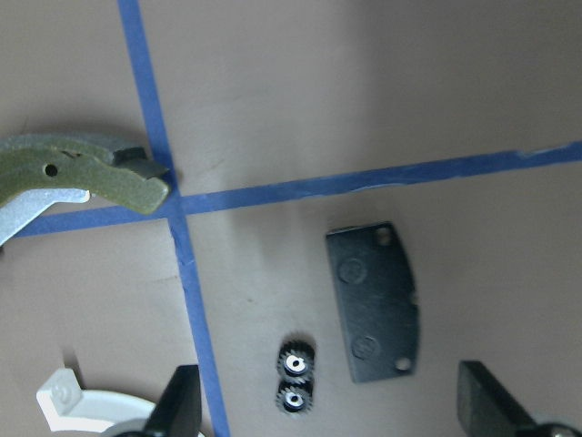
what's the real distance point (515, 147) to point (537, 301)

About 8.5 cm.

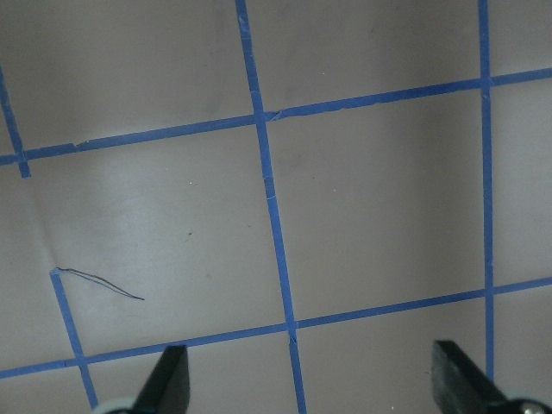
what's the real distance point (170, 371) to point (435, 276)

About 40.7 cm.

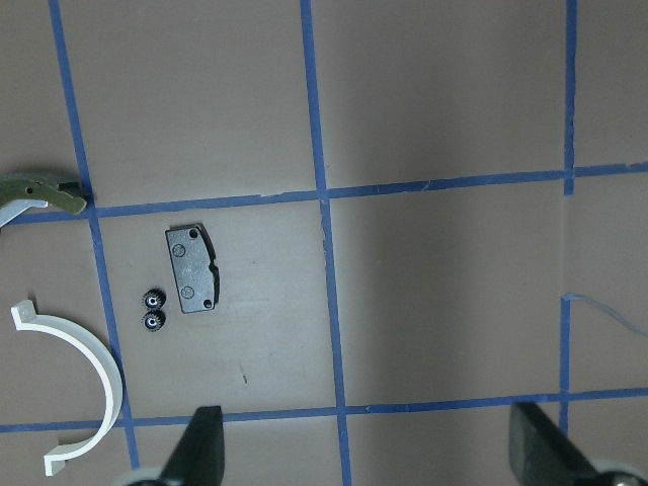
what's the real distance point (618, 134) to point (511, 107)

About 10.6 cm.

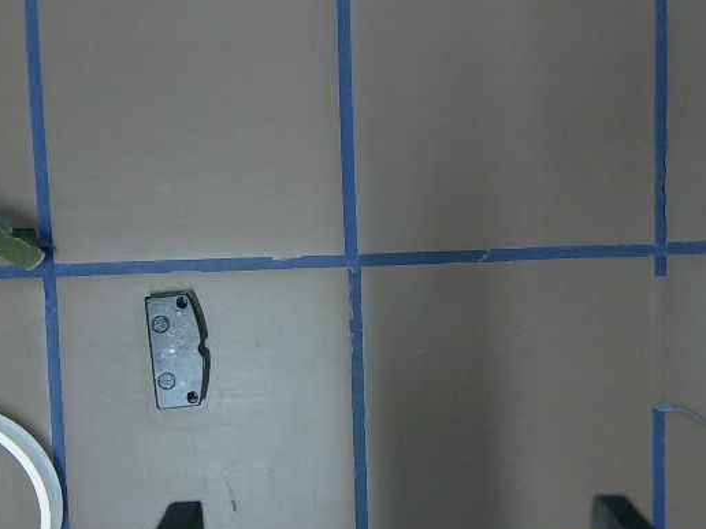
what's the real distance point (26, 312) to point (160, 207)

About 13.6 cm.

